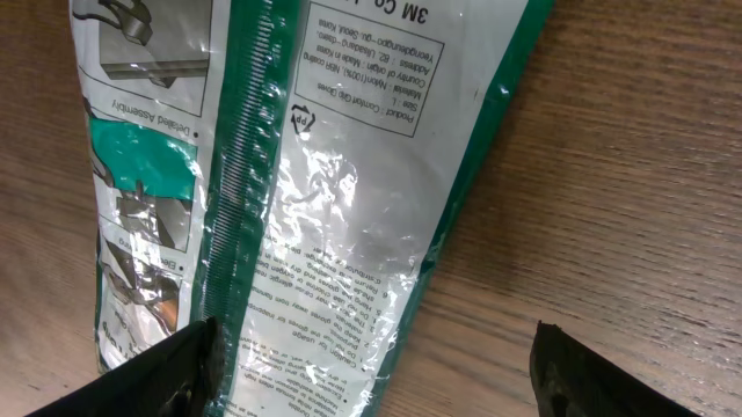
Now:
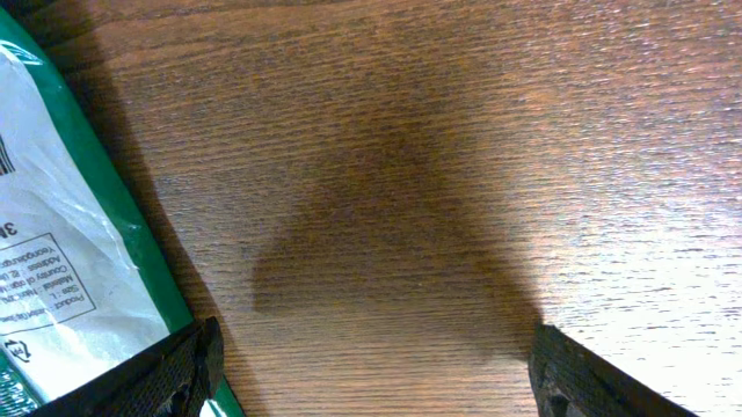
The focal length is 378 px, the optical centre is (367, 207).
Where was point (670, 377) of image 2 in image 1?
out of view
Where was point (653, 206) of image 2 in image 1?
out of view
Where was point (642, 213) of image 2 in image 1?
out of view
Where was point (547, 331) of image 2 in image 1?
on the gripper
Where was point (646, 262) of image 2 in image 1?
out of view
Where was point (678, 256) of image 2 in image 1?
out of view
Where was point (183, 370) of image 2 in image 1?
on the gripper
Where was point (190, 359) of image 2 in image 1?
on the gripper
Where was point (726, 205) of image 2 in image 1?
out of view
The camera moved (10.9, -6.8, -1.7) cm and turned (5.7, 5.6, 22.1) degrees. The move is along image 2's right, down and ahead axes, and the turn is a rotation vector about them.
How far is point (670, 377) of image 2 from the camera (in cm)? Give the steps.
In image 1: out of view, so can't triangulate
Depth ≈ 9.4 cm
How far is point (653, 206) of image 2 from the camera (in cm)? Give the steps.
In image 1: out of view, so can't triangulate
Depth ≈ 8.2 cm
